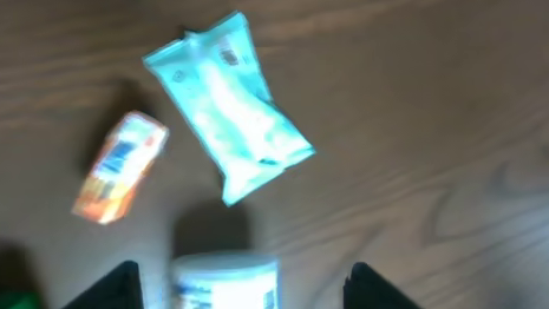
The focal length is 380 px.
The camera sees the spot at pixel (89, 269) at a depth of 27.9 cm.
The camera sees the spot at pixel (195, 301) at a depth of 23.9 cm.
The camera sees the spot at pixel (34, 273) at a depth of 26.6 cm.
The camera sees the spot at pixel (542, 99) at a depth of 42.7 cm.
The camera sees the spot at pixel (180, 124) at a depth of 30.4 cm.
